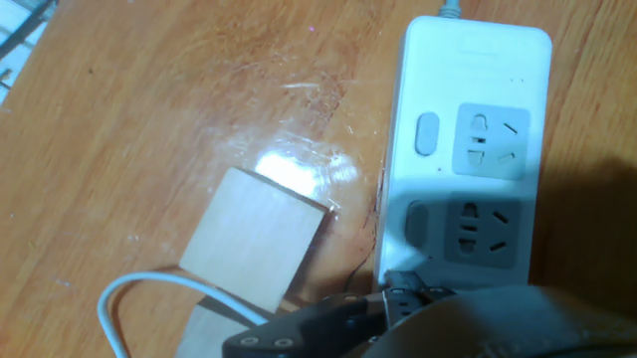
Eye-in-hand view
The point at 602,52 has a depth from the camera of 9.8 in.
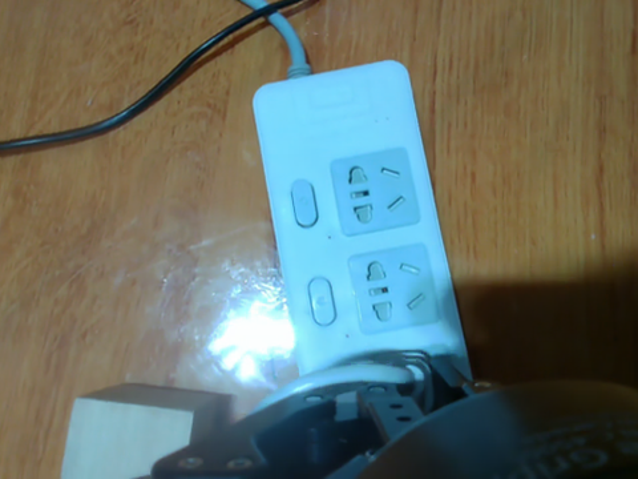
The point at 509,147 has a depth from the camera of 11.4 in.
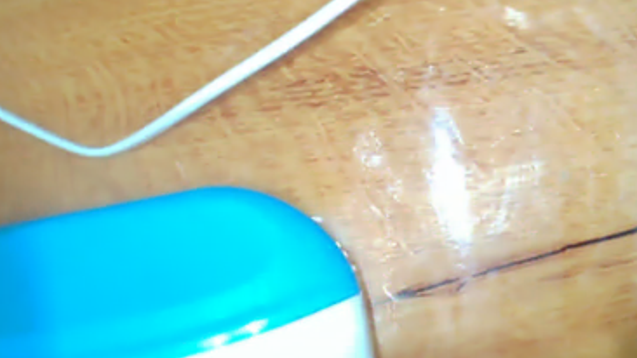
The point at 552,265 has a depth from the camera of 10.0 in.
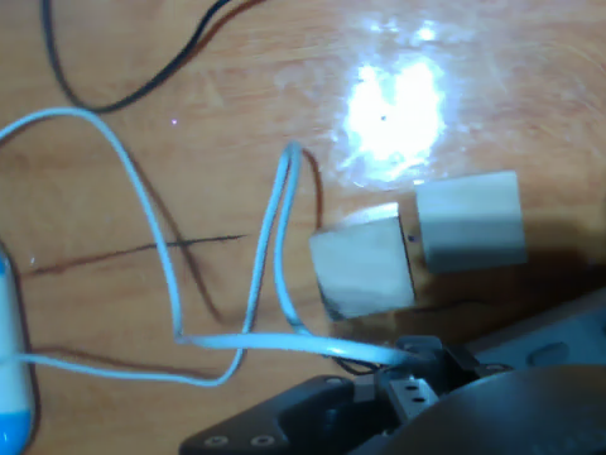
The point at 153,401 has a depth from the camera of 15.1 in.
